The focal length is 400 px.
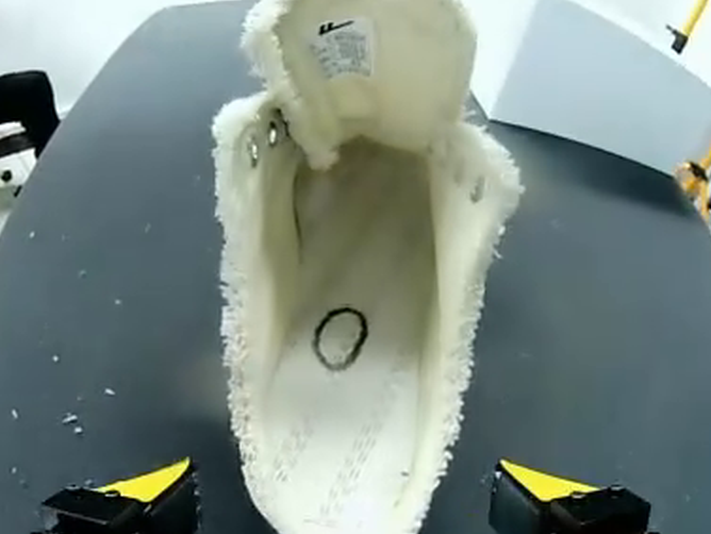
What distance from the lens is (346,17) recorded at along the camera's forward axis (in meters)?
0.136

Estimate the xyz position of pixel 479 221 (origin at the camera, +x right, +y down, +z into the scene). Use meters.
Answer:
(0.039, -0.015, 0.121)

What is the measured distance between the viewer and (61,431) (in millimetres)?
135

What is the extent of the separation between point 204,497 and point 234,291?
0.089 metres

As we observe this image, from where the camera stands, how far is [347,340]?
0.174 meters

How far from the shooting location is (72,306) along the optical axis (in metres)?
0.173

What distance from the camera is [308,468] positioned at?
0.137 metres

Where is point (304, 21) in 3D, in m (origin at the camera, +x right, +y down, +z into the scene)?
(-0.019, -0.095, 0.132)

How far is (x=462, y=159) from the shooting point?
14.1cm

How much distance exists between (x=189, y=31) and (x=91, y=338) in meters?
0.422

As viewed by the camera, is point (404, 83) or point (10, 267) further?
point (10, 267)

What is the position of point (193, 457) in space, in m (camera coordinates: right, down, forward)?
(-0.068, 0.077, 0.141)

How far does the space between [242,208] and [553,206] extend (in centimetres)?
24.7

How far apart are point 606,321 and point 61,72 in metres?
1.946

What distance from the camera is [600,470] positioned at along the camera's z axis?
16.0 centimetres

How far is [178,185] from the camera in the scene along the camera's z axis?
0.765 feet

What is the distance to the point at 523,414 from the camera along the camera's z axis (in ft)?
0.573

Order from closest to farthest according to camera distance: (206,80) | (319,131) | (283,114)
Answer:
1. (283,114)
2. (319,131)
3. (206,80)

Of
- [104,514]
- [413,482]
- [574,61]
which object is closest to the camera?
[104,514]

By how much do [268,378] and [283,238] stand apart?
5.8cm

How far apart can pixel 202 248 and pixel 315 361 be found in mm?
93

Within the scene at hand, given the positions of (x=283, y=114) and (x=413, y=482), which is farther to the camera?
(x=283, y=114)

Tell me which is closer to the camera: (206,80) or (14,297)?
(14,297)
